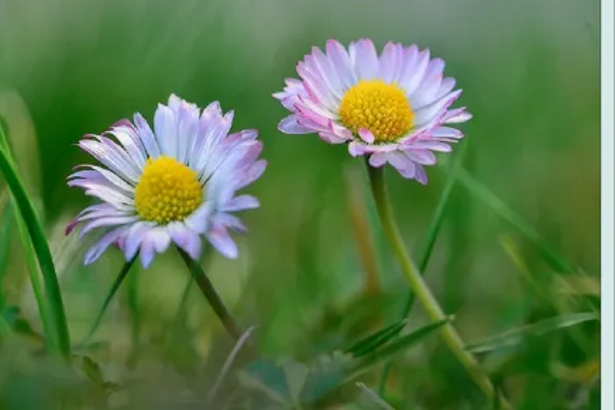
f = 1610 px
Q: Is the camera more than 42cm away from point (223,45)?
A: No
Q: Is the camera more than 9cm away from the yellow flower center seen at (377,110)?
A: Yes
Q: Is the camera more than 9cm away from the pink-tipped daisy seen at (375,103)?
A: Yes
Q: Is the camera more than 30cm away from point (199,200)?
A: No
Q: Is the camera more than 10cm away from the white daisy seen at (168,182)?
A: Yes
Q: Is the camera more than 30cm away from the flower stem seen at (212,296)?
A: No
